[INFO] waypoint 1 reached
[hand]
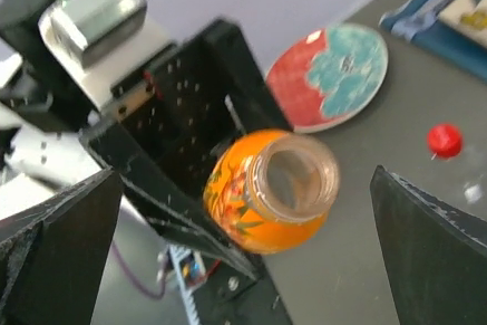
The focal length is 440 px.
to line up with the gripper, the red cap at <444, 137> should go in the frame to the left.
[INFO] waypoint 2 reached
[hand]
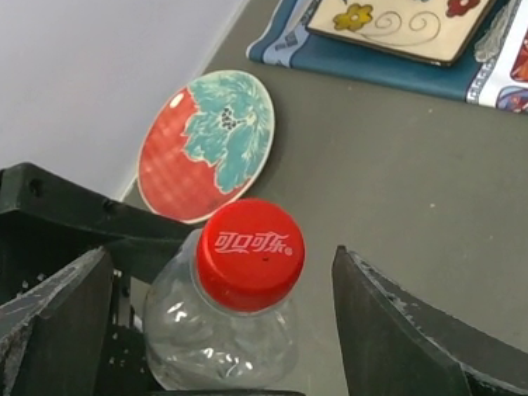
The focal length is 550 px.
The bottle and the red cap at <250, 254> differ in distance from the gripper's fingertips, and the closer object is the red cap.
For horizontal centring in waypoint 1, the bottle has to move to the left.
